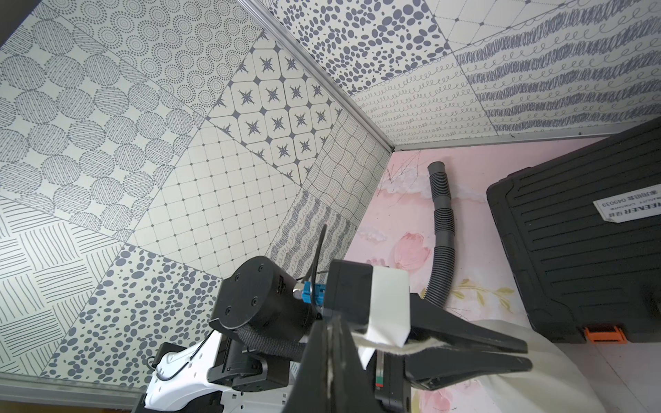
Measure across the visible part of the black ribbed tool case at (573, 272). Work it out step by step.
Physical size ≈ 29.3 cm
Opposite edges: (573, 151), (573, 342)
Size in the image = 342 - 151 = 191 px
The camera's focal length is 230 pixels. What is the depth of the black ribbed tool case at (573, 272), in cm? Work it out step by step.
Distance from the camera = focal length · physical size / size in the image = 230 · 29.3 / 191 = 35.3 cm
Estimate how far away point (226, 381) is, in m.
0.252
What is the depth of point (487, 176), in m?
0.590
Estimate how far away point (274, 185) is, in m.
0.752
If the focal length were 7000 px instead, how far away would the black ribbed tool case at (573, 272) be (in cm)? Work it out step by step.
Distance from the camera = focal length · physical size / size in the image = 7000 · 29.3 / 191 = 1073.8 cm
